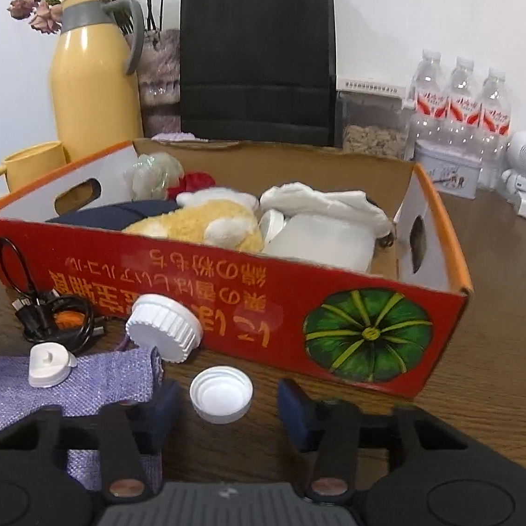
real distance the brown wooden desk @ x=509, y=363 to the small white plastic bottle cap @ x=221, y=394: 192 millimeters
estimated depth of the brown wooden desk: 173 millimeters
